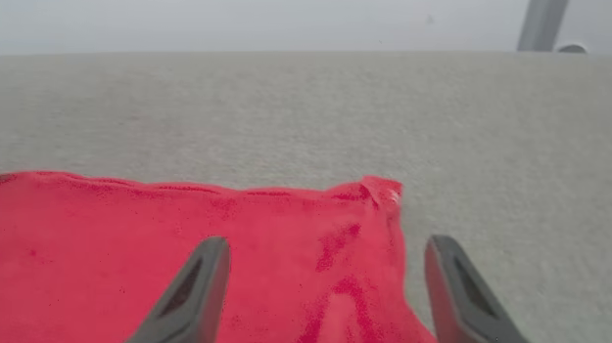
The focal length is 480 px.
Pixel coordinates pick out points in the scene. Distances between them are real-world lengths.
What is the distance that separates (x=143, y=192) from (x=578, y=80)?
0.997 feet

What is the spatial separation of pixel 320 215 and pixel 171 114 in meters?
0.133

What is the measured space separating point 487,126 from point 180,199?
0.615ft

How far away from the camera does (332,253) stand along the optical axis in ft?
0.714

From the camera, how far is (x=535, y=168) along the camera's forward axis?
0.877 feet

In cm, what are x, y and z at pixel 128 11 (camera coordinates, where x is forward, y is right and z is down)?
(53.4, -19.6, -17.8)

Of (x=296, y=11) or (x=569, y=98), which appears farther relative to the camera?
(x=296, y=11)

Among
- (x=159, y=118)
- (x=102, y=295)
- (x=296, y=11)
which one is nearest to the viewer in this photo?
(x=102, y=295)

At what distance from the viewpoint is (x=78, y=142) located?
291 mm

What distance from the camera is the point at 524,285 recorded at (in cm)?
21.2

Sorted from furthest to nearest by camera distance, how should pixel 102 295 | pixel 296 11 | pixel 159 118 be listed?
1. pixel 296 11
2. pixel 159 118
3. pixel 102 295

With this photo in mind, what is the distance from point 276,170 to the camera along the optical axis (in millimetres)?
267

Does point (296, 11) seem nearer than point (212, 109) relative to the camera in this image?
No

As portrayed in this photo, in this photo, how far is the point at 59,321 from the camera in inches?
8.09

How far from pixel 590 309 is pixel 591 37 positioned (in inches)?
19.36

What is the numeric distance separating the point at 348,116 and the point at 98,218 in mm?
156

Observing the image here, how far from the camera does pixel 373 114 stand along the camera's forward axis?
30.7 cm

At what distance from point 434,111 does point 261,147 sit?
0.114 metres

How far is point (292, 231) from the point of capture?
23.1cm

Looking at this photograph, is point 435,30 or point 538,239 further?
point 435,30

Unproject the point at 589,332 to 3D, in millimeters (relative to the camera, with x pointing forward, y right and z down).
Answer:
(196, 117, 67)

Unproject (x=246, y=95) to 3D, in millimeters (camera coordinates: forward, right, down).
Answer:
(326, -40, -51)

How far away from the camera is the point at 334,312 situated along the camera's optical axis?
0.639ft
